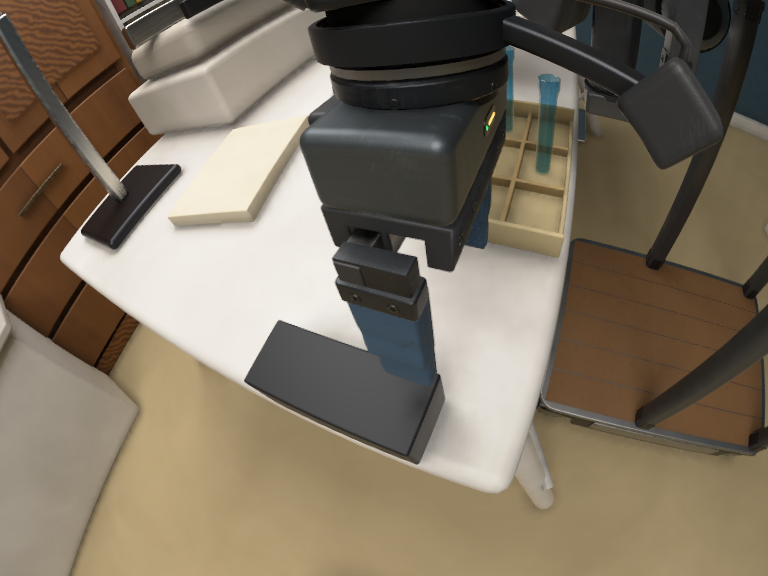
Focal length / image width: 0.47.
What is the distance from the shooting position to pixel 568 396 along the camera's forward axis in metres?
0.79

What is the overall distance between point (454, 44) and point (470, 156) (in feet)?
0.12

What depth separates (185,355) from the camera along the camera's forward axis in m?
1.29

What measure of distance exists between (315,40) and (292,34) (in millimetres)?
789

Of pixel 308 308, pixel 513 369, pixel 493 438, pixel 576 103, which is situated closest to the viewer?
pixel 493 438

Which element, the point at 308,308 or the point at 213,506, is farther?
the point at 213,506

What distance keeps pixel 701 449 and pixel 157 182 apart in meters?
1.41

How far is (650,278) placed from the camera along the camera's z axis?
898 millimetres

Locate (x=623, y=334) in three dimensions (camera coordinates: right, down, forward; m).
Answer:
(0.662, 0.129, 0.833)

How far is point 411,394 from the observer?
21.1 cm

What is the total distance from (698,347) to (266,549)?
1395 mm

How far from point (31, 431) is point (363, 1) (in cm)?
147.5

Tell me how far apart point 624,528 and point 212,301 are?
1.09 meters

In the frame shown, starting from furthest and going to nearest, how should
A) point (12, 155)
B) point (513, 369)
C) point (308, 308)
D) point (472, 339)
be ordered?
point (12, 155) → point (308, 308) → point (472, 339) → point (513, 369)

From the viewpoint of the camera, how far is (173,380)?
4.049 ft

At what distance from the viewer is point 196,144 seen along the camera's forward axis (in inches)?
24.68

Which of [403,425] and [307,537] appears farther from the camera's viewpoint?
[307,537]

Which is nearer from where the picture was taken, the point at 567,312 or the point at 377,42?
the point at 377,42

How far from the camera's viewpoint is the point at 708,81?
4.349 feet

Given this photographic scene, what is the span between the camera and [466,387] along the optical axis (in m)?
0.26

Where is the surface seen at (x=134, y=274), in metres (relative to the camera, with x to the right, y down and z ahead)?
(-0.363, -0.020, 0.435)

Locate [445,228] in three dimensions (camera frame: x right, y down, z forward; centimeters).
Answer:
(1.9, -1.8, 10.6)

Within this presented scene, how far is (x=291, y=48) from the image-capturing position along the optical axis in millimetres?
678
